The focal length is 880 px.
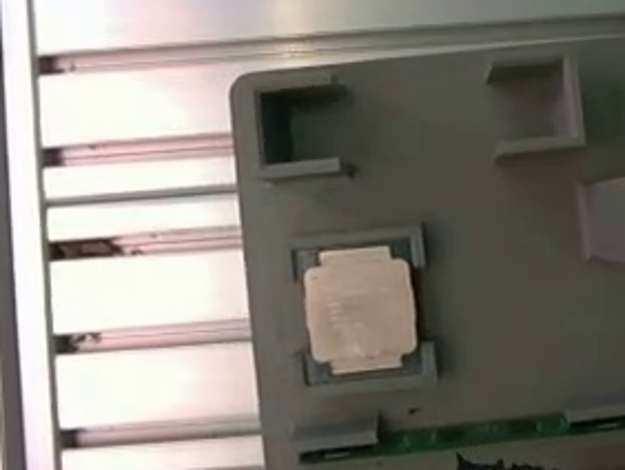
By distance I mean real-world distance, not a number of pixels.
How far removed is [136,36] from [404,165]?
0.420 ft

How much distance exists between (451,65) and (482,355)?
4.81 inches

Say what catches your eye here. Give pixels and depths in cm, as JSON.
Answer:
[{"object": "cpu", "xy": [357, 307], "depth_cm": 35.6}, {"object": "long green circuit strip", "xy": [479, 433], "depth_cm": 36.4}]

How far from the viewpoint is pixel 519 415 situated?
364 mm

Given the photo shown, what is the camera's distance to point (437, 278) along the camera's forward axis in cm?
36.6

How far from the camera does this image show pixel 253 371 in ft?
1.26

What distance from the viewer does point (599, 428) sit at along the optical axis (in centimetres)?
34.0

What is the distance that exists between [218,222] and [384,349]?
0.296ft

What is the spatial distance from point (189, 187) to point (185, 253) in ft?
0.09

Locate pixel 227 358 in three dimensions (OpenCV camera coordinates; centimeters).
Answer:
(-3.4, 5.1, 38.5)

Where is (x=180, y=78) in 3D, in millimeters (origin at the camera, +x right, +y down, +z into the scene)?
(-55, -67, 385)

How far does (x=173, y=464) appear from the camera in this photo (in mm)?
392

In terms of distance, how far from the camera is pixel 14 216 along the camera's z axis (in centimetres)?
39.6

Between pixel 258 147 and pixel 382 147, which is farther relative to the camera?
pixel 382 147

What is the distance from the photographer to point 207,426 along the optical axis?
38.9 cm

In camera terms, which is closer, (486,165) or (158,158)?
(486,165)

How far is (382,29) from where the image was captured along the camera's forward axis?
1.223 feet

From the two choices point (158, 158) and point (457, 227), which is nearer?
point (457, 227)
